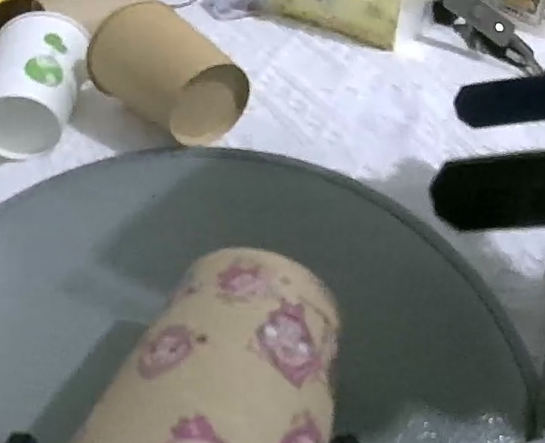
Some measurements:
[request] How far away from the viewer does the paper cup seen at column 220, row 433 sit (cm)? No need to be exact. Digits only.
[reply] 8
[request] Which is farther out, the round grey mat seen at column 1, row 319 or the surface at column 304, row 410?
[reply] round grey mat seen at column 1, row 319
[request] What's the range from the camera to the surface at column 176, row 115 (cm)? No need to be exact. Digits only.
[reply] 24
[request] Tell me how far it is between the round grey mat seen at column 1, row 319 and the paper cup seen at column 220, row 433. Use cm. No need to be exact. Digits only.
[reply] 14
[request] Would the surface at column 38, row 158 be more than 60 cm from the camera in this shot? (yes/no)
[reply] No.
